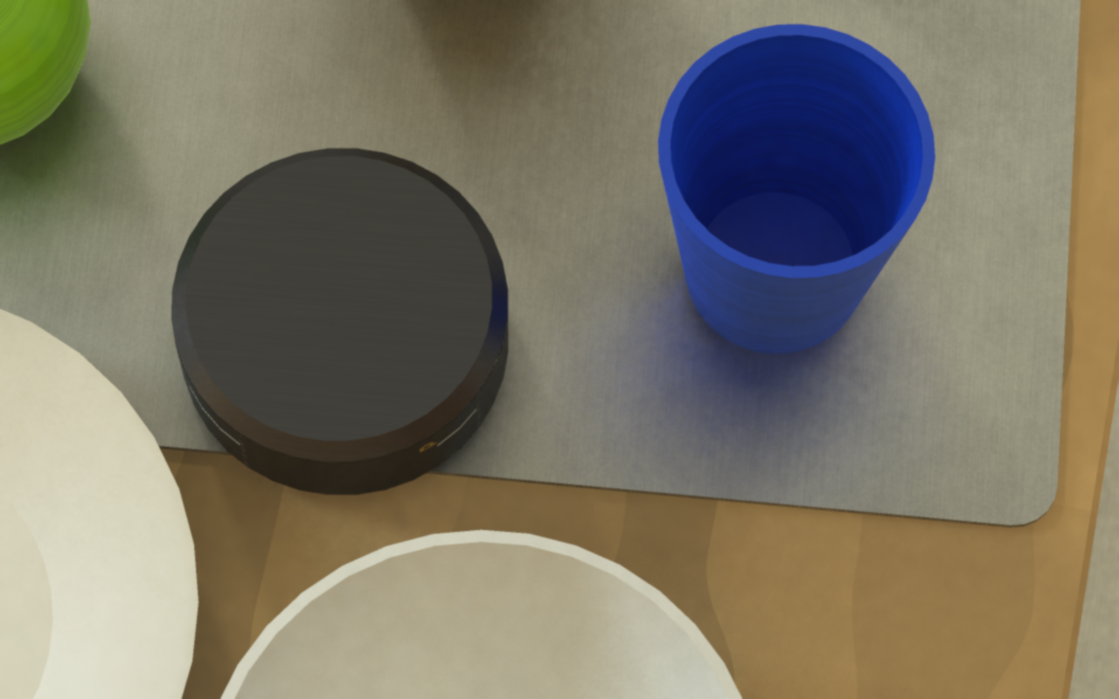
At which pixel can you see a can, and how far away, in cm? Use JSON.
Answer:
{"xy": [341, 321], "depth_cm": 88.5}

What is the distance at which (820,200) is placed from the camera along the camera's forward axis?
36.55 inches

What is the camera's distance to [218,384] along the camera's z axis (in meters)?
0.88

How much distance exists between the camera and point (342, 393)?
878 mm

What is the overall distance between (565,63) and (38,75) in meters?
0.14

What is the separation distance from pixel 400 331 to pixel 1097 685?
0.79 m

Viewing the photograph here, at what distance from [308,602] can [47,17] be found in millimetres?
165

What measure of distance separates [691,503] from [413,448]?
77mm

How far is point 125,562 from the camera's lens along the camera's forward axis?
885 mm

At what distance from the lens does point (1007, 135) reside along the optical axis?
3.094 feet

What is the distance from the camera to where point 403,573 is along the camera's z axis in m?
0.87

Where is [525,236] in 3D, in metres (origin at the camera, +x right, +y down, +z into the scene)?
(-0.009, -0.030, 0.931)

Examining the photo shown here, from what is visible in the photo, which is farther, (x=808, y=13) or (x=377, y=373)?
(x=808, y=13)

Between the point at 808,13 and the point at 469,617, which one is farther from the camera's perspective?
the point at 808,13

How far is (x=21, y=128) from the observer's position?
910mm

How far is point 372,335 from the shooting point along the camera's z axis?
884 mm

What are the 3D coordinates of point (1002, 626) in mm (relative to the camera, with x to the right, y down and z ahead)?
(112, 70, 898)
